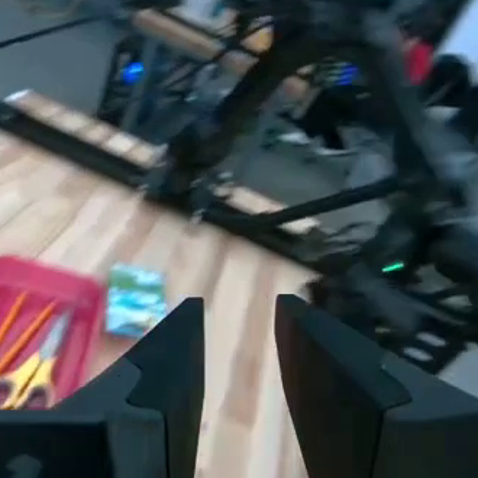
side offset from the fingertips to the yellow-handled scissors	left 180 millimetres
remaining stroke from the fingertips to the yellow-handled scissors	295 millimetres
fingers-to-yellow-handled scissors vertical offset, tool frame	down 245 millimetres
